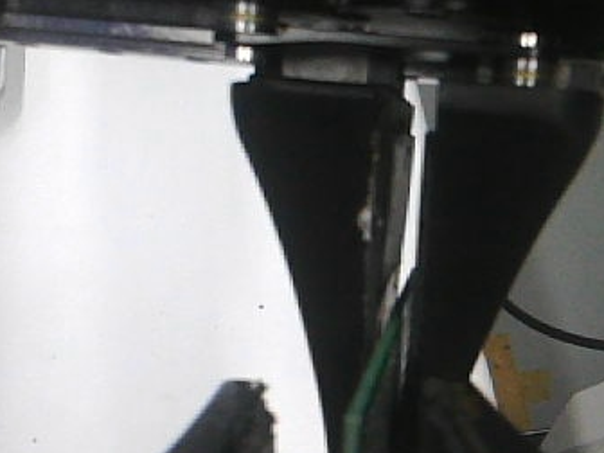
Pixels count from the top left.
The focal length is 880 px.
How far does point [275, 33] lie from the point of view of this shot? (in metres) about 0.128 metres
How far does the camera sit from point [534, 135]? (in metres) about 0.117 metres
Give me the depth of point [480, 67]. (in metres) about 0.120 metres
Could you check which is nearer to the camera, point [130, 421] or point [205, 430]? point [205, 430]
